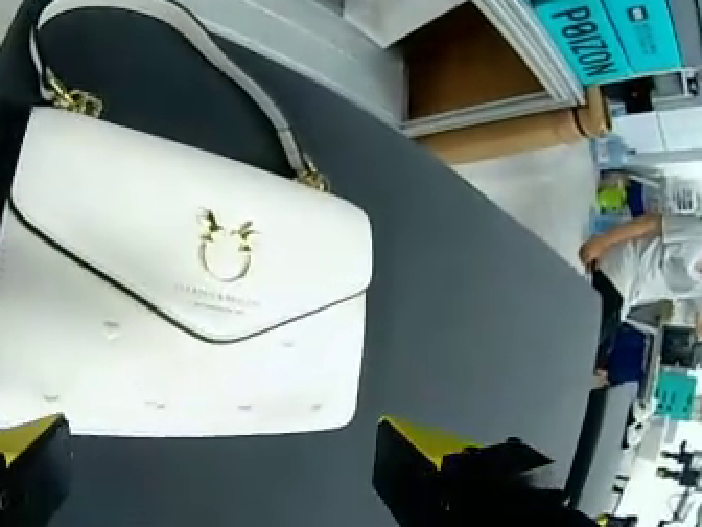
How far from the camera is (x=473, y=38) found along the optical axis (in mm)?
1326

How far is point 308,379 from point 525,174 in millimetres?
2697

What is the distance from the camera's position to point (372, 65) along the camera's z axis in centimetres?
138.4

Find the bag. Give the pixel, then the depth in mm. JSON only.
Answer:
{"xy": [184, 308], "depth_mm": 178}

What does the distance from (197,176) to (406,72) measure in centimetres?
150.0

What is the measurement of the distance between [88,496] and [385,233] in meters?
0.294

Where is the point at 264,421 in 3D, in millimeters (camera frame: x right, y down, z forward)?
(-40, 78, 207)

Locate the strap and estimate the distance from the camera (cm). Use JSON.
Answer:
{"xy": [207, 44], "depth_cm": 24.2}

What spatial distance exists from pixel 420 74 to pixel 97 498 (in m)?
1.592

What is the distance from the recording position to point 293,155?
0.283 m

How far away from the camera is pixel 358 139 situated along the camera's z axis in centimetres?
35.1

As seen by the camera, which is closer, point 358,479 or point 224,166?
point 224,166

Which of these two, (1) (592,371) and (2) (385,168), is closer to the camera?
(2) (385,168)

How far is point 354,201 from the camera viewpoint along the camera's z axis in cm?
34.5

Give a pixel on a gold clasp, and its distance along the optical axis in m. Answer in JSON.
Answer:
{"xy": [224, 247], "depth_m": 0.192}

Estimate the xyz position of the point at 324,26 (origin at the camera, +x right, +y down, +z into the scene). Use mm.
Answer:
(-39, -728, 1236)

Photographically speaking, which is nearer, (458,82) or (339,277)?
(339,277)

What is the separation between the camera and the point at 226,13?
3.284ft

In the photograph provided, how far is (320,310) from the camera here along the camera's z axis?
0.232m

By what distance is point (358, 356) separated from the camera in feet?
0.836
